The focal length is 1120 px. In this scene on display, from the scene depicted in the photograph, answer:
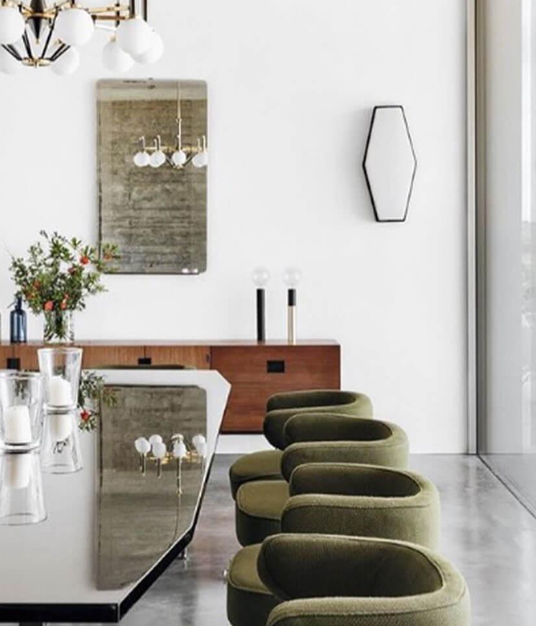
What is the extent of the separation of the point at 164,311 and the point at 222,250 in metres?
0.52

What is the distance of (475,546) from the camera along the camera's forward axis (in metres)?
4.87

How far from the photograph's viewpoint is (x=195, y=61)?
22.5ft

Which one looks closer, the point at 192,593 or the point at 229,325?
the point at 192,593

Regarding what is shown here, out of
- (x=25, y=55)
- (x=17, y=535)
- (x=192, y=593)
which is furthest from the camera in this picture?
(x=25, y=55)

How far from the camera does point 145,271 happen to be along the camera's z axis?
6.88 meters

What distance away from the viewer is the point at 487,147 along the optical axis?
660 centimetres

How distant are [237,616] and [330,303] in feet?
14.1

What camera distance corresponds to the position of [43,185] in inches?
272

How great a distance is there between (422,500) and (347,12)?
4.93m

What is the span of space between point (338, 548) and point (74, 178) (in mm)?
5096

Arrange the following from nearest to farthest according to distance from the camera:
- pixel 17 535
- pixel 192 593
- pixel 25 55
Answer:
pixel 17 535
pixel 192 593
pixel 25 55

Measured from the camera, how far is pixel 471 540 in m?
4.99

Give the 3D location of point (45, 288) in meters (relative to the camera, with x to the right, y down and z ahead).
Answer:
(-1.21, -0.13, 6.09)

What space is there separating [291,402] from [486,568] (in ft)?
3.53

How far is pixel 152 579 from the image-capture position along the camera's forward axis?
1.97m

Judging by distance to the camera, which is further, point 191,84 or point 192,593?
point 191,84

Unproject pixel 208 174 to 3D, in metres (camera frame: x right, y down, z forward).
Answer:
(-0.37, -0.85, 6.88)

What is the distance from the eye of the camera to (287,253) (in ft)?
22.7

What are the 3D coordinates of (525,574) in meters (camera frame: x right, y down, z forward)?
(1.03, 1.04, 4.47)

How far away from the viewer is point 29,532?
84.8 inches

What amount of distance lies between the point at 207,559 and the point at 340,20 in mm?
3637

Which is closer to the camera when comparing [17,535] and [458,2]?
[17,535]
